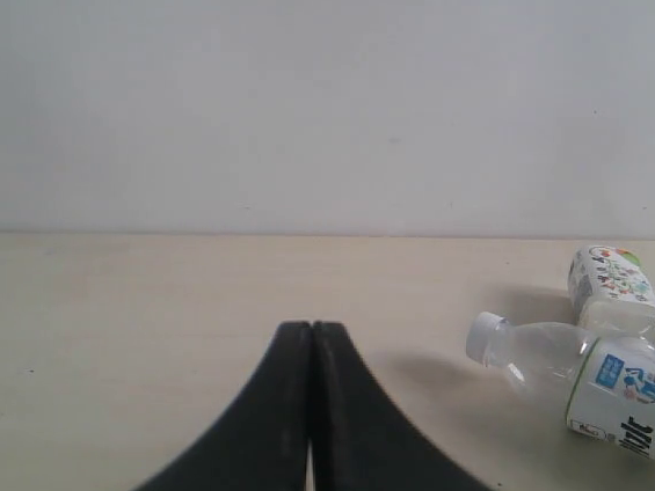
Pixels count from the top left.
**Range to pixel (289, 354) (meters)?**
0.100 m

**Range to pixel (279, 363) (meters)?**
0.097 m

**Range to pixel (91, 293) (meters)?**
0.569 m

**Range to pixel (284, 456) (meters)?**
0.071 m

